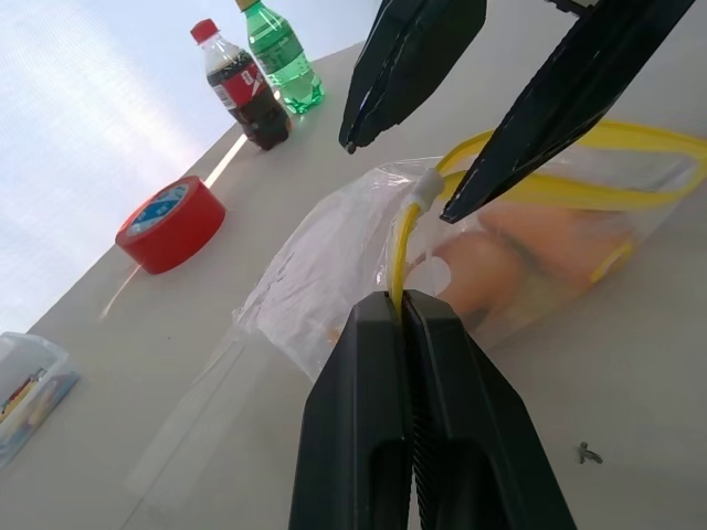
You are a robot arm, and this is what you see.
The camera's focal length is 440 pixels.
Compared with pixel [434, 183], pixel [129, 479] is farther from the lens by 149 mm.
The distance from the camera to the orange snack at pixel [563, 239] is 199 mm.
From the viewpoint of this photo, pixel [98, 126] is 754 mm away.
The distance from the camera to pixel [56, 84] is 703 mm.
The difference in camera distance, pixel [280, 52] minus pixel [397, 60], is 417 mm.
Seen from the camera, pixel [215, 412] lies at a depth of 256 mm.
